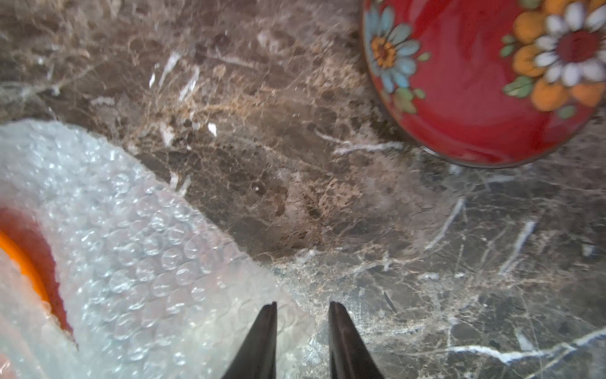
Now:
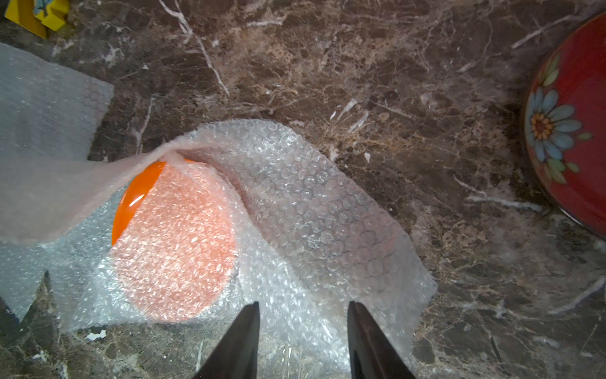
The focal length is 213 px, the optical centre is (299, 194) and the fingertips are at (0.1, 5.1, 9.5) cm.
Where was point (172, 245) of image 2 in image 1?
out of view
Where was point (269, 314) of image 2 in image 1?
out of view
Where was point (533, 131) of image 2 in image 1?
[377, 58]
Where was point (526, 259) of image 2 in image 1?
[399, 202]
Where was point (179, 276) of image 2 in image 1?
out of view
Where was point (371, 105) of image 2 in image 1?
[200, 57]
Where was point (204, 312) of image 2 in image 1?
out of view
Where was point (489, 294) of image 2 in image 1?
[374, 250]
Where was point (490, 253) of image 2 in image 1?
[367, 206]
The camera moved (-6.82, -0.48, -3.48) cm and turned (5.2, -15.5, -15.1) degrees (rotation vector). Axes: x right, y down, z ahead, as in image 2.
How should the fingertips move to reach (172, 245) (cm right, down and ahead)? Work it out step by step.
Match in image 1: out of view, so can't triangulate
Estimated depth: about 20.1 cm
Right of the camera: about -12.0 cm
Down from the camera: about 4.5 cm
Offset = (right, down, depth) - fingertips = (-12.0, 4.5, 20.1) - (0.1, 5.1, 9.5) = (-12.1, -0.6, 10.6) cm
Would the fingertips close on that exact spot? no
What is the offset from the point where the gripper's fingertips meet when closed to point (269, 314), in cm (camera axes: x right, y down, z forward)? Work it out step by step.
Match in image 1: out of view, so can't triangulate
Estimated depth: about 16.9 cm
Right of the camera: about -2.4 cm
Down from the camera: about 8.9 cm
Offset = (right, down, depth) - fingertips = (-2.4, 8.9, 16.9) - (0.1, 5.1, 9.5) = (-2.5, 3.8, 7.4) cm
Would the fingertips close on that exact spot? no
